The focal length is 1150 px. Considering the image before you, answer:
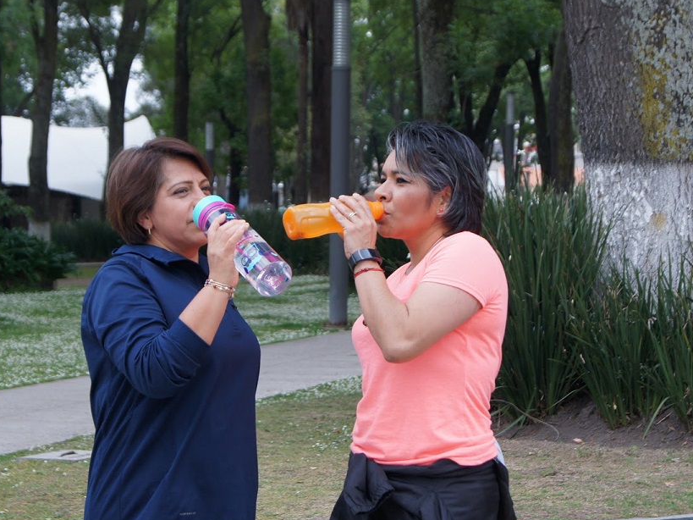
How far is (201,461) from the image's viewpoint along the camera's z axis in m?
2.71

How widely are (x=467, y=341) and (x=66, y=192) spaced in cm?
5312

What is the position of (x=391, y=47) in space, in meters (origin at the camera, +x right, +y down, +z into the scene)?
(1.83, -8.65, 47.18)

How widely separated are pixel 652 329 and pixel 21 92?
5397 centimetres

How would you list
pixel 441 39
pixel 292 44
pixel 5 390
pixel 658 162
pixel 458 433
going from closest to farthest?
pixel 458 433, pixel 658 162, pixel 5 390, pixel 441 39, pixel 292 44

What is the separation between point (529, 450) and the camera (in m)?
7.18

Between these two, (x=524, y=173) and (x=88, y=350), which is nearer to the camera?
(x=88, y=350)

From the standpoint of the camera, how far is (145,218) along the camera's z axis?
2899mm

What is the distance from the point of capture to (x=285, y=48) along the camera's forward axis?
49.0m

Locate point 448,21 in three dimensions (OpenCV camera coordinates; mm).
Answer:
(2112, -4953, 24039)

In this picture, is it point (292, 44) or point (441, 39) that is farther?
point (292, 44)

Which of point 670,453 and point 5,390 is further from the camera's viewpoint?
point 5,390

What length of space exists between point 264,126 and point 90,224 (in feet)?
21.8

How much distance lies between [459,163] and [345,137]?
464 inches

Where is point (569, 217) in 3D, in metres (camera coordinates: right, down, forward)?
(1.59, -0.30, 8.18)

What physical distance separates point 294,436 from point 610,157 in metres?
3.00

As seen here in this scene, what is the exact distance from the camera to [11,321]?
16.7m

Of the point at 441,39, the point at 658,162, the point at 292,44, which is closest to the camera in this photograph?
the point at 658,162

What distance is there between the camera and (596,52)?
8.30 m

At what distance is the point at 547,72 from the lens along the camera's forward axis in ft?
146

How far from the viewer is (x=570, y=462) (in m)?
6.73

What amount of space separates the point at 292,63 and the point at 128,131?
54.3 feet

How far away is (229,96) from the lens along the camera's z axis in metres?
46.1
